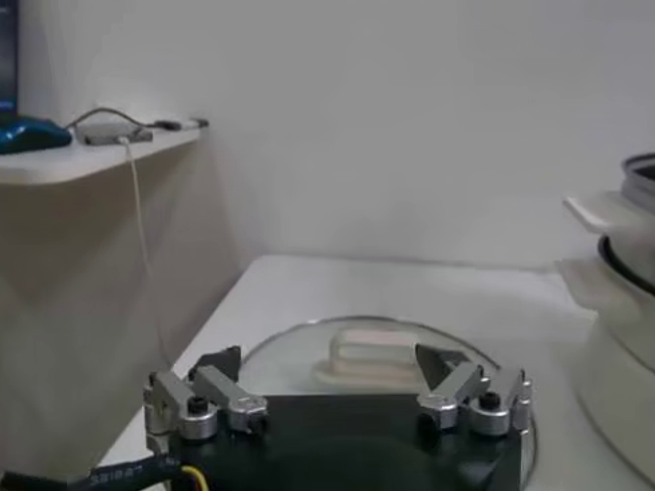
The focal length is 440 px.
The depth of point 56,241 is 825 mm.
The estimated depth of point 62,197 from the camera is 791 mm.
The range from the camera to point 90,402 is 956 mm.
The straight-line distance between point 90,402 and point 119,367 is 143 mm.
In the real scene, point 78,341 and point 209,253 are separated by 388 mm, point to point.
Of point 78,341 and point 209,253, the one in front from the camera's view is point 209,253.
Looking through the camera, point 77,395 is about 955 mm away.
